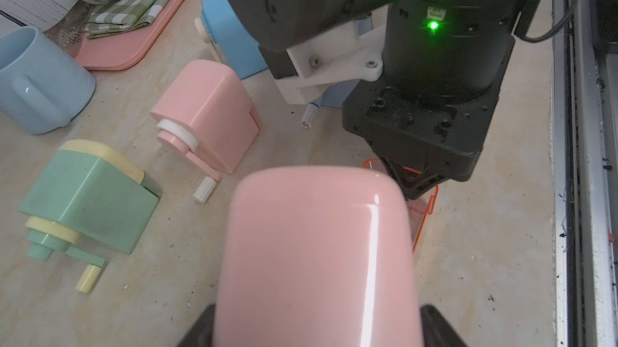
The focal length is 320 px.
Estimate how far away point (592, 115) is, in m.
0.248
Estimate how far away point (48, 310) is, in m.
0.258
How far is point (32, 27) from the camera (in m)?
0.376
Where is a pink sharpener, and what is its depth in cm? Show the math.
Position in the image: (206, 114)
Opposite edges: (170, 149), (250, 98)
Apparent span = sqrt((250 - 170)^2 + (149 - 98)^2) = 95 px
Real span ≈ 7.7 cm
Distance = focal length * real span / apparent span = 320 * 7.7 / 95 = 25.9 cm
